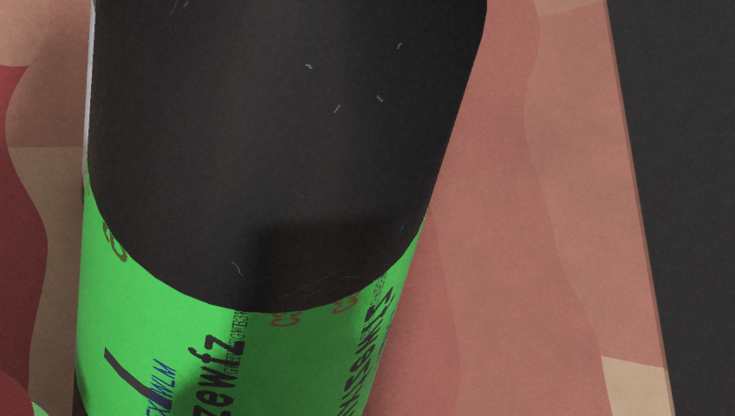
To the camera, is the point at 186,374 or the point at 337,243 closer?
the point at 337,243

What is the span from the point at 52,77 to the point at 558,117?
0.570ft

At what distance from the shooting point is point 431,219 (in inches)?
29.70

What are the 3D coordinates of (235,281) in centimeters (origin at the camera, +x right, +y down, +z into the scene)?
(-3.2, 1.7, 54.0)

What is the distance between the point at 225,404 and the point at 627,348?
0.188 meters

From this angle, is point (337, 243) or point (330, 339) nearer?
point (337, 243)

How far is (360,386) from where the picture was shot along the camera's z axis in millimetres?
629

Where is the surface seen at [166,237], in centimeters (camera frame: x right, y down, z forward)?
(-4.7, 0.7, 53.5)

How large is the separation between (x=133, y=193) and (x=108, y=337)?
82 millimetres

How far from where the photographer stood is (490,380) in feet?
2.386

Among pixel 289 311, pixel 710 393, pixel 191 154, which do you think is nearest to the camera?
pixel 191 154

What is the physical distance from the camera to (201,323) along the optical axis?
0.562 meters

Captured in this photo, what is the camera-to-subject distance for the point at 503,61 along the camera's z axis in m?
0.791

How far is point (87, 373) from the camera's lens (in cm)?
63.9

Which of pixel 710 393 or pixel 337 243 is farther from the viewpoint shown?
pixel 710 393

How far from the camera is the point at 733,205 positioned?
151.0cm

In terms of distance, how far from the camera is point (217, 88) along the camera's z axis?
48.1 cm

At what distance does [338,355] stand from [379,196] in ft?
0.272

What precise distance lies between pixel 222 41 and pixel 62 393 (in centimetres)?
25.5

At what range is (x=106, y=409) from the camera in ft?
2.093

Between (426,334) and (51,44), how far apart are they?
0.163 meters

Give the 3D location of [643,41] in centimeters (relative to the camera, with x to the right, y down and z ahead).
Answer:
(19.1, -11.6, 156.8)

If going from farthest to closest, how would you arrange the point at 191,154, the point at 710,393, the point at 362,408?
the point at 710,393 > the point at 362,408 > the point at 191,154
